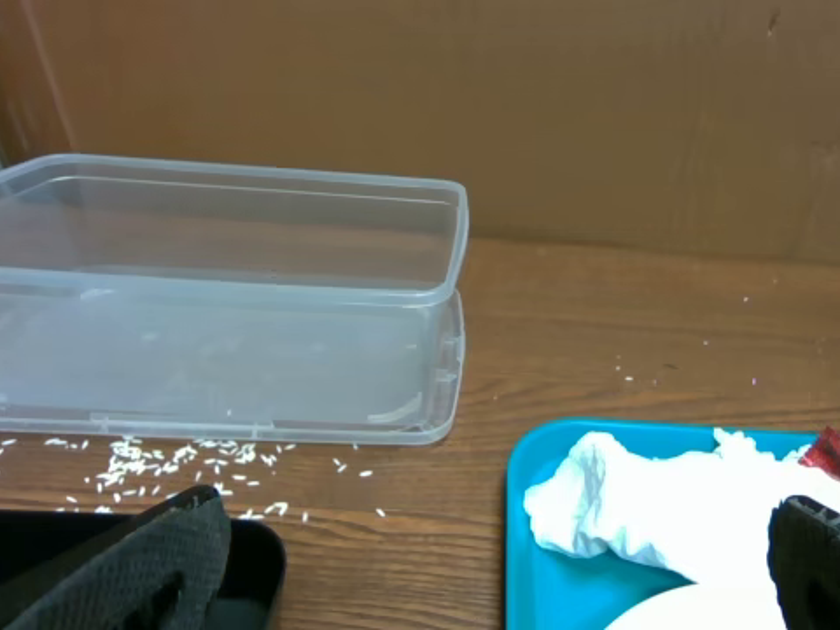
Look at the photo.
<question>If a printed copy of the photo were rotated by 180 degrees twice, where would the tub at pixel (205, 298) be, right or left?</question>
<answer>Left</answer>
<question>If you had to point to where the tissue is, would you point left or right of centre?</question>
<answer>Right</answer>
<question>Which border of the frame, right or left, lies furthest from the tub at pixel (205, 298)?</question>
<answer>Right</answer>
<question>Which border of the frame, right or left, lies furthest from the tissue?</question>
<answer>Left</answer>
